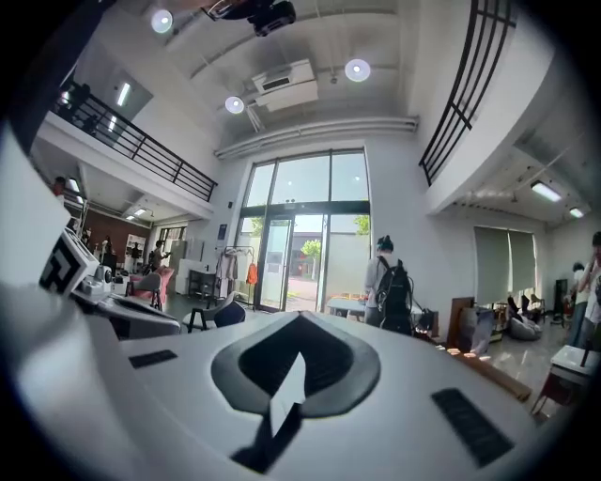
| depth of the spot at pixel (x=325, y=224) | 3.26 meters |
| the spot at pixel (x=257, y=113) ↔ the spot at pixel (x=325, y=224) distance | 4.53 meters |
| the spot at pixel (x=353, y=118) depth | 2.88 meters |
